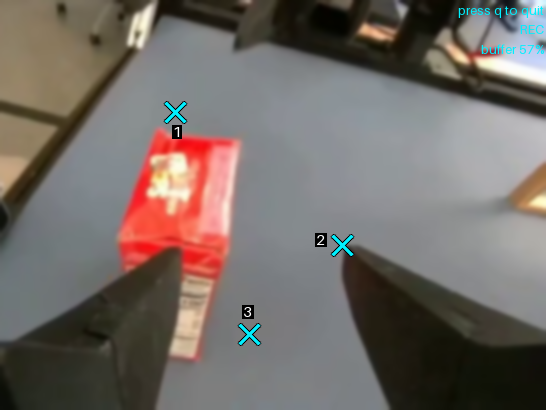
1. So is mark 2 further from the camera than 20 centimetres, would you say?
yep
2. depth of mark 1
Roughly 38.5 centimetres.
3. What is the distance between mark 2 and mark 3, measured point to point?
Roughly 11.8 centimetres.
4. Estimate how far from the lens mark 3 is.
Around 25.2 centimetres.
